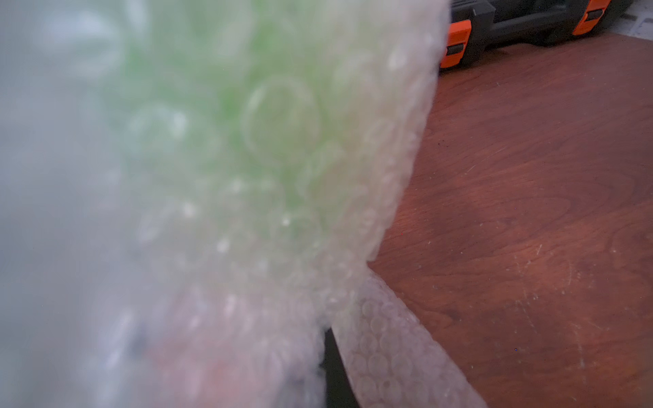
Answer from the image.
alignment offset from the tool axis to the black tool case at (488, 23) = 22.9 centimetres to the right, 14.9 centimetres up
forward TCP travel left to the black tool case at (488, 23) = 31.2 centimetres
